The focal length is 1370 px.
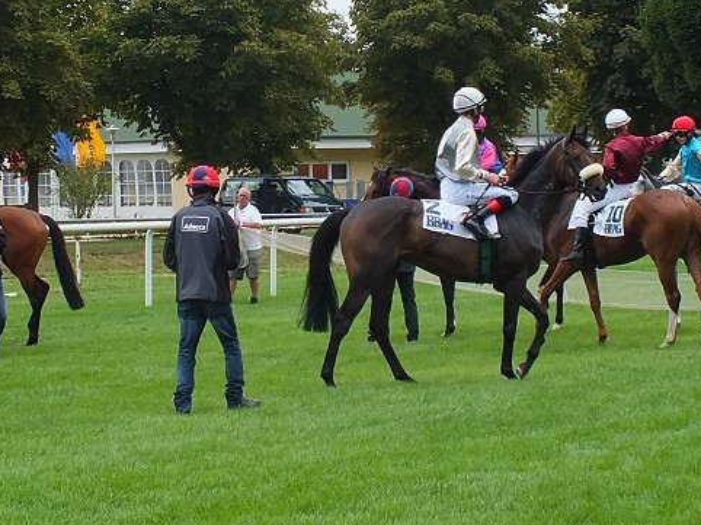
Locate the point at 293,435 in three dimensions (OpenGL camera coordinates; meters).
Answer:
(-0.38, -1.13, -9.13)

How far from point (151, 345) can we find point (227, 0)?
22908mm

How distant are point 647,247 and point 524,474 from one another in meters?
6.69

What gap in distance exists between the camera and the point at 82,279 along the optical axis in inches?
1084

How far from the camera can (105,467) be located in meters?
8.20

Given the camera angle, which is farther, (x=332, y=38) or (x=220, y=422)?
(x=332, y=38)

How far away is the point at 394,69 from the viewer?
41.5 m

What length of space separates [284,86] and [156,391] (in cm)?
2633

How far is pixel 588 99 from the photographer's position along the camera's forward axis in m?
47.3

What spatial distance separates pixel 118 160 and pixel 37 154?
2465 cm

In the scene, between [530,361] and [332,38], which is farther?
[332,38]

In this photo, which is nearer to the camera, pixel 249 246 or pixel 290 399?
pixel 290 399

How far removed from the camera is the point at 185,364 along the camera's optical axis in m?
10.5

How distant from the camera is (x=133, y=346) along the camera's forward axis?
1504 cm

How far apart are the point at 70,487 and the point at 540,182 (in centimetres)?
622

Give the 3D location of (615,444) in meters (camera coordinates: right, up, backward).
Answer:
(1.59, -1.08, -8.42)

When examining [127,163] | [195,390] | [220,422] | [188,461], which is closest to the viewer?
[188,461]

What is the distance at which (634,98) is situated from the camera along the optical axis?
46363 mm

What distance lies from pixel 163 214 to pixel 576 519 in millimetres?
51196

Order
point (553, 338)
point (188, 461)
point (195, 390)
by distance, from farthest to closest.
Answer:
point (553, 338)
point (195, 390)
point (188, 461)

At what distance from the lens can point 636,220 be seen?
13.9 meters

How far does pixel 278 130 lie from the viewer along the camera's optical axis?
38.2 m

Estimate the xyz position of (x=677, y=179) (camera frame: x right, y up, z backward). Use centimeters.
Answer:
(369, 94, -1565)
